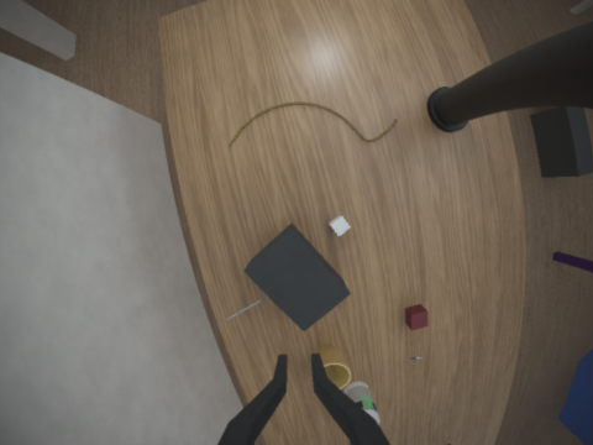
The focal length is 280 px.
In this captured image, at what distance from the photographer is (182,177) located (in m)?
0.472

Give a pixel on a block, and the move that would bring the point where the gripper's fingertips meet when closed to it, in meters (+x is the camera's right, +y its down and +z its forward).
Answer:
(415,317), offset (0.221, 0.100, 0.325)

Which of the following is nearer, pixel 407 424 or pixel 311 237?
pixel 311 237

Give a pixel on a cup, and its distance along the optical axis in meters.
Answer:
(335, 371), 0.478 meters

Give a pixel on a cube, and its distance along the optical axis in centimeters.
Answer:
(339, 225), 45.7 centimeters

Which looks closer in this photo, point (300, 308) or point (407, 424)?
point (300, 308)

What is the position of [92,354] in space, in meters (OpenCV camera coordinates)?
(-0.472, 0.305, 0.468)

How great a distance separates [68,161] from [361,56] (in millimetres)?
716

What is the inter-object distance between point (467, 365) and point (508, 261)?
265 mm

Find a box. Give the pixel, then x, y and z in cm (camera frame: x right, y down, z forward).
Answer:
(297, 278), at (0.1, 8.4, 40.9)

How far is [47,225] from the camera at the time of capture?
1.412 feet

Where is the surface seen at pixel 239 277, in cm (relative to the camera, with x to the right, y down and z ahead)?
(-10.5, 10.0, 49.2)

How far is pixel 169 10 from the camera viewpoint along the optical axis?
1.050m

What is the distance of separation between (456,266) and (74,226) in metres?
0.862

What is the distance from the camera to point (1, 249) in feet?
0.971

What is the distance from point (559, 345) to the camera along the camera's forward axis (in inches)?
50.10

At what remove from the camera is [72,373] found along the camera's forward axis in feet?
1.266

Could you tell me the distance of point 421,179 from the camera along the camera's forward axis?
473 millimetres

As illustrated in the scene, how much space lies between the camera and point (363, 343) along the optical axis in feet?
1.665

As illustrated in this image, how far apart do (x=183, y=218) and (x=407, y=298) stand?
998 mm
